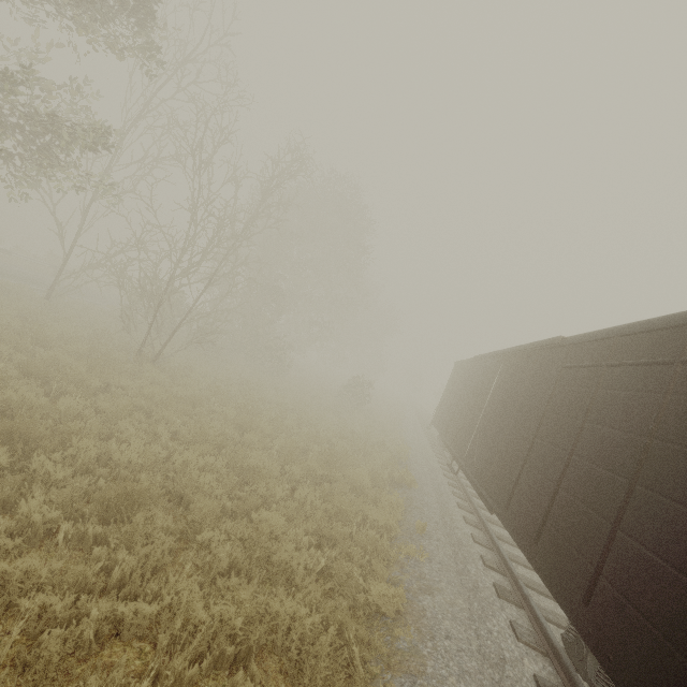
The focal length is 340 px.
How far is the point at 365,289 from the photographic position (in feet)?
106

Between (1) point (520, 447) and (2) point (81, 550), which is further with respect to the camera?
(1) point (520, 447)

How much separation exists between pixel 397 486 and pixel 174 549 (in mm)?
7466

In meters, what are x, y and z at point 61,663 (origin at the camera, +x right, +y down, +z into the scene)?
(-2.56, 2.91, 3.12)

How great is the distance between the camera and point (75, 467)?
5.34 meters

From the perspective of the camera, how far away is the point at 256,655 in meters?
3.90

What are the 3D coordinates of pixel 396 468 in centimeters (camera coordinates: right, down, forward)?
(185, 435, 1195)

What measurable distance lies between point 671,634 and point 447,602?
3.43 meters

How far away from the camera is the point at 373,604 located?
5.19m

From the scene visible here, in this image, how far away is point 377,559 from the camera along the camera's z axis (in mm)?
6246

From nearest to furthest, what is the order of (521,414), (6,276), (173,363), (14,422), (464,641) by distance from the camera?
(464,641) < (14,422) < (521,414) < (173,363) < (6,276)

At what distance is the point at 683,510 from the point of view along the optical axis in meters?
3.02

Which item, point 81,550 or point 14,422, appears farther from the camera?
point 14,422

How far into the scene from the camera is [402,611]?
16.6ft

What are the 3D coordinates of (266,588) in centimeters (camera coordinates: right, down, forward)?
(-111, 356, 498)

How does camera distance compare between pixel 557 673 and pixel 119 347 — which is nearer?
pixel 557 673

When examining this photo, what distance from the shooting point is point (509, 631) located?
16.8 feet

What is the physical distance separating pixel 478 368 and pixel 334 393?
1263 cm

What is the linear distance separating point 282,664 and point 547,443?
4932 millimetres

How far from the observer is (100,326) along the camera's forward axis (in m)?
14.9

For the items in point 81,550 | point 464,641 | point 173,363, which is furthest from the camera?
point 173,363
